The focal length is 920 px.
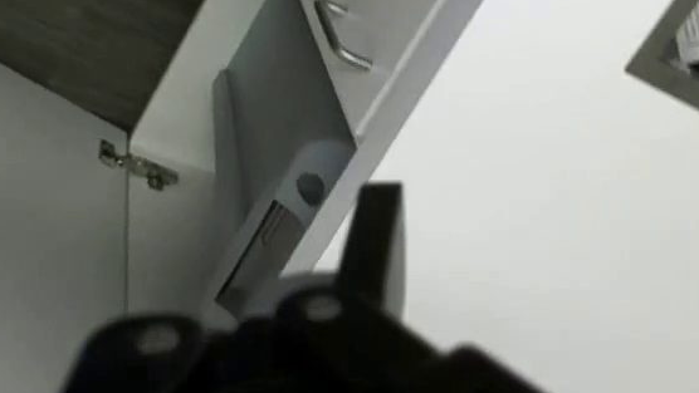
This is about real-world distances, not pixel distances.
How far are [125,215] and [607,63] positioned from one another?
0.875 m

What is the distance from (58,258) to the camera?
1151 millimetres

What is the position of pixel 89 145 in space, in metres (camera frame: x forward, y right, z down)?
(1.433, -0.380, -0.080)

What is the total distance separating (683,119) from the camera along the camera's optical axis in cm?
64.9

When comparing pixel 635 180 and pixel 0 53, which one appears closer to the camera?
pixel 635 180

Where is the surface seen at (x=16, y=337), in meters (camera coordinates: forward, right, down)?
(0.989, -0.325, 0.137)

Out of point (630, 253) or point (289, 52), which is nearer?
point (630, 253)

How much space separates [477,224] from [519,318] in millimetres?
104

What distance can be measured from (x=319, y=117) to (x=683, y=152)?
39.4cm

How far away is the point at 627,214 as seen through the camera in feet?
2.251

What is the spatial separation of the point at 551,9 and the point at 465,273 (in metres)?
0.212

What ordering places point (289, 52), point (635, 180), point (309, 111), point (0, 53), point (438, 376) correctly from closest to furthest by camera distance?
1. point (438, 376)
2. point (635, 180)
3. point (309, 111)
4. point (289, 52)
5. point (0, 53)

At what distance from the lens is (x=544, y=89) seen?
24.05 inches

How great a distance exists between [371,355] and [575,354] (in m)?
0.684

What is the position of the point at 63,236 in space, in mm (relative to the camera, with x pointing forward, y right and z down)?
(1194, -343, 46)

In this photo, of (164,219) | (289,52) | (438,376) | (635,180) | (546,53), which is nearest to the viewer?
(438,376)

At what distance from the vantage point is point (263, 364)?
11.7cm

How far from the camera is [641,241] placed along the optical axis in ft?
2.314

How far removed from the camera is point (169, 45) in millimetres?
1582

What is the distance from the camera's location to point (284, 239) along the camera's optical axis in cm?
79.6

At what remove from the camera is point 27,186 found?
1229 millimetres

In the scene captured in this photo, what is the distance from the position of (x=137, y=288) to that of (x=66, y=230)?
11.4 cm

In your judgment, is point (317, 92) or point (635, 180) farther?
point (317, 92)
